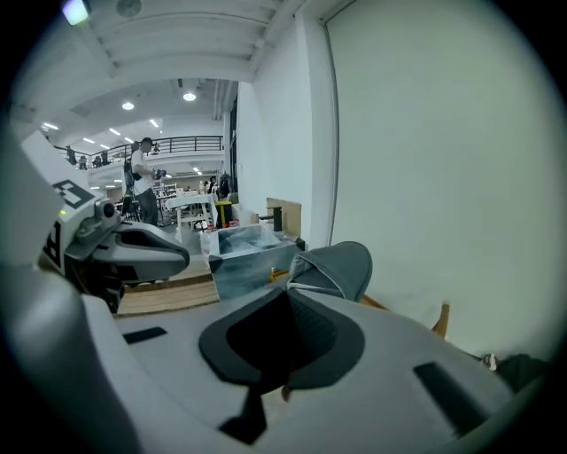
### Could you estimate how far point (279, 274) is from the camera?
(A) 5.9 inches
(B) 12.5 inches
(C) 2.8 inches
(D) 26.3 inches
(D) 26.3 inches

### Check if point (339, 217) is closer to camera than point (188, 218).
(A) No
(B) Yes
(B) Yes

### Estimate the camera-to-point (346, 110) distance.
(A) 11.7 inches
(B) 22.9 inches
(B) 22.9 inches

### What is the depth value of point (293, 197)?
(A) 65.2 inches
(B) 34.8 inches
(B) 34.8 inches

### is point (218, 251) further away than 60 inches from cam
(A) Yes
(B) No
(B) No

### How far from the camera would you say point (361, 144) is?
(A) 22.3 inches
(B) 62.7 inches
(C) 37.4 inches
(A) 22.3 inches

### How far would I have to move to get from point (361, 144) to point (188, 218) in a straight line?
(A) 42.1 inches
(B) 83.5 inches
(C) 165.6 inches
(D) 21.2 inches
(B) 83.5 inches

